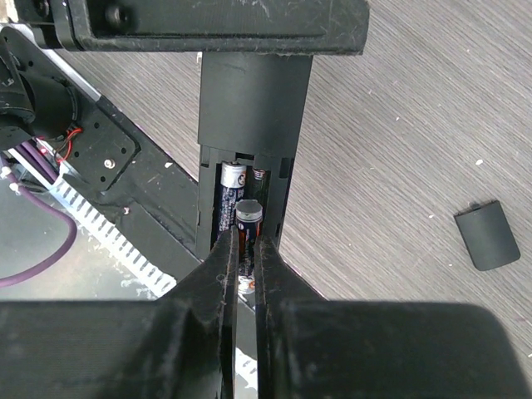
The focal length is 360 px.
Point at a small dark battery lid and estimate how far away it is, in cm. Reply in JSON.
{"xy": [484, 226], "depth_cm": 31.6}
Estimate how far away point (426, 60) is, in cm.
31.2
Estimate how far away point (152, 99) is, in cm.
36.9
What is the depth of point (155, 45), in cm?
10.2
